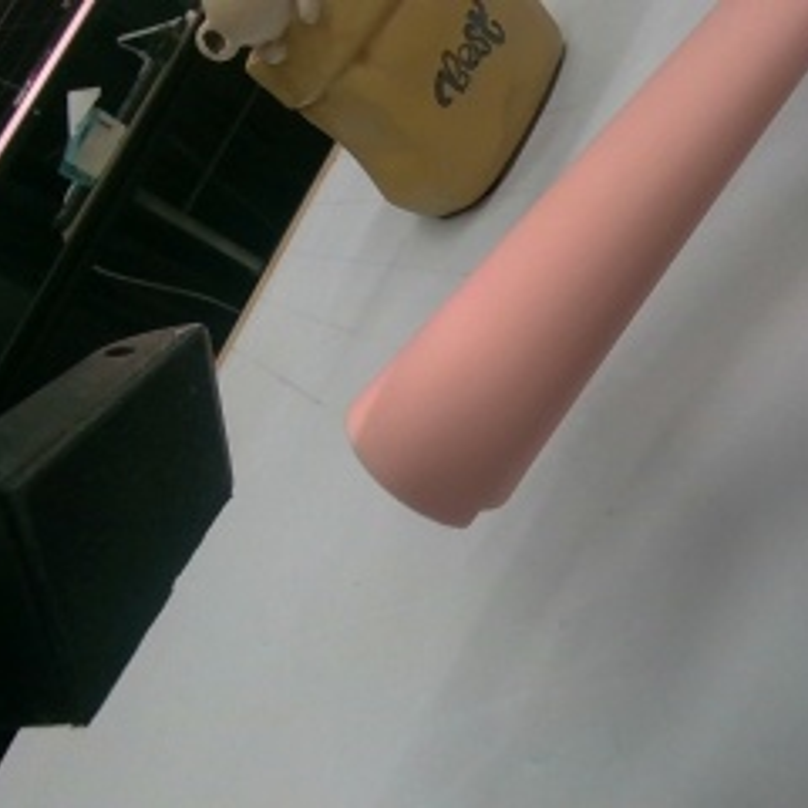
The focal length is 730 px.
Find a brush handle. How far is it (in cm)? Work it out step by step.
Pixel: (456, 415)
Opposite edges: (553, 186), (659, 279)
Size in pixels = sqrt((659 - 553)^2 + (279 - 186)^2) = 141 px
True size ≈ 2.1 cm
Distance from the camera = focal length * true size / size in pixels = 730 * 2.1 / 141 = 10.9 cm
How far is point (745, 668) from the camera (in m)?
0.109
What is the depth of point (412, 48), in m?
0.212
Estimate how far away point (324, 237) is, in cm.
36.0
